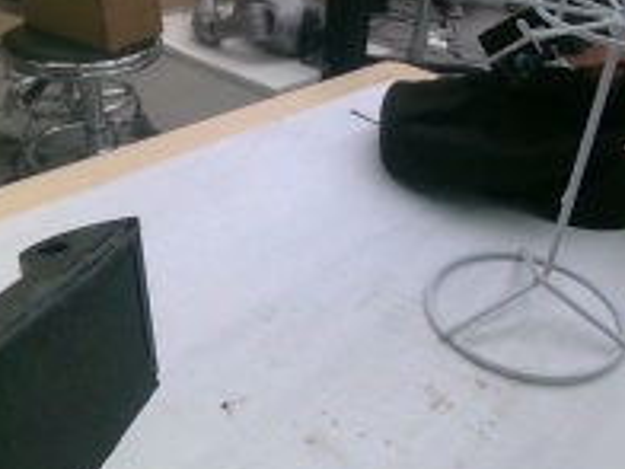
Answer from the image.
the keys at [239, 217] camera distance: keys not visible
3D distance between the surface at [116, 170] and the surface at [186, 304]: 19.8 centimetres
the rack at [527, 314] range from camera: 46.3 centimetres
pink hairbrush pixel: not in this picture
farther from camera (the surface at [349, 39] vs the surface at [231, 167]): the surface at [349, 39]
